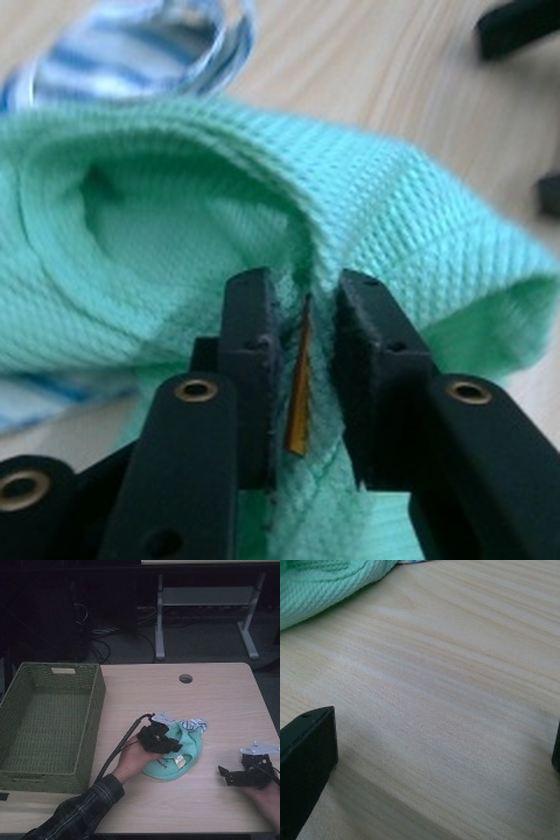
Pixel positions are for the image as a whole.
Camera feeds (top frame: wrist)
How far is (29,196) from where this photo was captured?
0.098 meters

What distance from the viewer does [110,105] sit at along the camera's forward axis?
0.099 meters

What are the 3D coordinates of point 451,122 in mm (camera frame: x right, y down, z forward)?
(69, -64, 208)

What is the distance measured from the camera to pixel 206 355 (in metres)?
0.081

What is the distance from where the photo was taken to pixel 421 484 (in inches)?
2.81

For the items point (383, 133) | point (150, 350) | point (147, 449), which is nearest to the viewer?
point (147, 449)

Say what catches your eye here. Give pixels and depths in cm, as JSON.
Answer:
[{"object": "mint-green waffle-knit garment", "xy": [229, 223], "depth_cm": 10.8}]

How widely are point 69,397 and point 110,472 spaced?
0.043 meters

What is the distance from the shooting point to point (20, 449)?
0.111 meters

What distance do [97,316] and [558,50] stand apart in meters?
0.263

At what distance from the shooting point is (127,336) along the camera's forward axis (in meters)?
0.096

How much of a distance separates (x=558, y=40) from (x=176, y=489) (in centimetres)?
29.2

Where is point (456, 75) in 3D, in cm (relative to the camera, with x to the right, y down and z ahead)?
(7.6, -8.9, 22.3)

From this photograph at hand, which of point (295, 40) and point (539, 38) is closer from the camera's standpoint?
point (295, 40)

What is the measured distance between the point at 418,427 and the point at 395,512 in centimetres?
4.0

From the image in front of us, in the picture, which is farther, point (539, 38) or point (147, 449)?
point (539, 38)

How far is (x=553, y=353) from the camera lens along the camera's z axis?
0.166 m

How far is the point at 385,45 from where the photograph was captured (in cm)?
22.1
